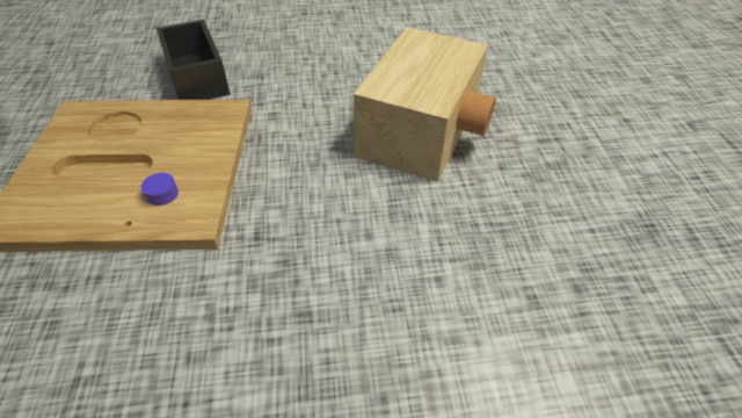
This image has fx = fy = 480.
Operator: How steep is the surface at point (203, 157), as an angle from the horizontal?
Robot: Approx. 0 deg
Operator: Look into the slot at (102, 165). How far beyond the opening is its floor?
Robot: Approx. 0.01 m
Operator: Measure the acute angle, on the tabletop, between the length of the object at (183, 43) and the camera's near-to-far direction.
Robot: Approx. 24 deg
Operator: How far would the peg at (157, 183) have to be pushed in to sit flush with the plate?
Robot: Approx. 0.01 m
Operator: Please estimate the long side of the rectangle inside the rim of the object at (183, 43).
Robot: Approx. 0.08 m
